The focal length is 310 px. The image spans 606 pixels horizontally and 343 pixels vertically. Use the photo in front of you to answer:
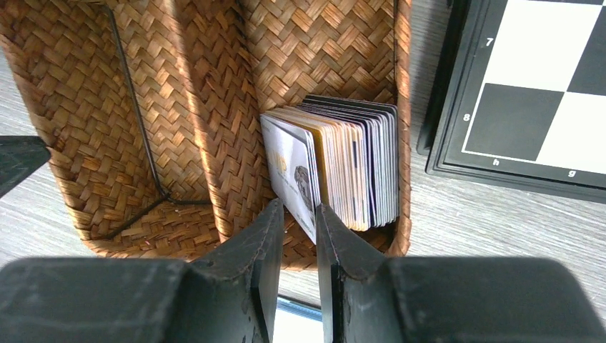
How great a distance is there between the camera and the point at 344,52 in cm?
19.0

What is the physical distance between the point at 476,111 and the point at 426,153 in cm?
5.1

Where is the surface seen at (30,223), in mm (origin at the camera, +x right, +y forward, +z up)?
(-277, 308, -51)

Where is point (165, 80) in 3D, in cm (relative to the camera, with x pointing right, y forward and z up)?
(-10.0, 22.0, 6.6)

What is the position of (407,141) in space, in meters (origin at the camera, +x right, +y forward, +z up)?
(0.043, 0.130, 0.013)

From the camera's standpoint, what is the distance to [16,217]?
0.310 meters

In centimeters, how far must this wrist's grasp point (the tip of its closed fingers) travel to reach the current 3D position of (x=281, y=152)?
4.0

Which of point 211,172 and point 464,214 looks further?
point 464,214

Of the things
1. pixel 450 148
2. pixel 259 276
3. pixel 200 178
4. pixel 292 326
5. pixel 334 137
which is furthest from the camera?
pixel 292 326

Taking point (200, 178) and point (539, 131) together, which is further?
point (200, 178)

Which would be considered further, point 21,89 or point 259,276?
point 21,89

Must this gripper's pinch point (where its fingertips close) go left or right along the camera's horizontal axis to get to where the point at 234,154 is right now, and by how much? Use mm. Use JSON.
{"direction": "left", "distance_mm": 37}

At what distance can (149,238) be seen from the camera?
0.661ft

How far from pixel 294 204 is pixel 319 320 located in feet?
0.486

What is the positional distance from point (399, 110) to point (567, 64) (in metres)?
0.085

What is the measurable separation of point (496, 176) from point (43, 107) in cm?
25.4

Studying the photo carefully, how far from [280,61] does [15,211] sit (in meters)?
0.316

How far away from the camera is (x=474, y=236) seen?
0.715 ft

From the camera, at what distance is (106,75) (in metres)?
0.213

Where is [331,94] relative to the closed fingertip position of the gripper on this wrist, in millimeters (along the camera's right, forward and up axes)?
(20, 50, 67)

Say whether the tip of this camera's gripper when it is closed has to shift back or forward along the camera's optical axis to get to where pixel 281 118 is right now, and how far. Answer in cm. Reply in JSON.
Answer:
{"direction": "forward", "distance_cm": 2.8}

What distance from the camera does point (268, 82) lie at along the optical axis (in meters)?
0.205

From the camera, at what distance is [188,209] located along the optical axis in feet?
0.800

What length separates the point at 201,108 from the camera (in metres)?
0.148

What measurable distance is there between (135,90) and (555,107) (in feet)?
0.855

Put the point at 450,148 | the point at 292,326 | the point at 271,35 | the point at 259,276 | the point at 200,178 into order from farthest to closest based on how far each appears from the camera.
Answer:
the point at 292,326
the point at 200,178
the point at 271,35
the point at 450,148
the point at 259,276

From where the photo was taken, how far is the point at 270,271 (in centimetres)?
10.4
